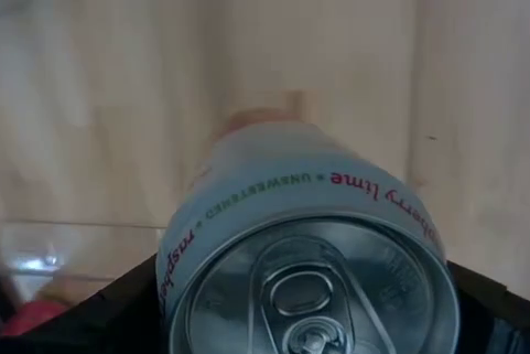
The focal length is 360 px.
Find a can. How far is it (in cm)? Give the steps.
Location: (309, 299)
Edge pixels: (158, 256), (444, 256)
Span in pixels = 444 - 158 = 286 px
True span ≈ 6.1 cm
Depth = focal length · true span / span in pixels = 360 · 6.1 / 286 = 7.7 cm
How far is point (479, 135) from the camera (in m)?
0.24
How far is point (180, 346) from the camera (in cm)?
7.7
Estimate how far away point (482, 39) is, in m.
0.21
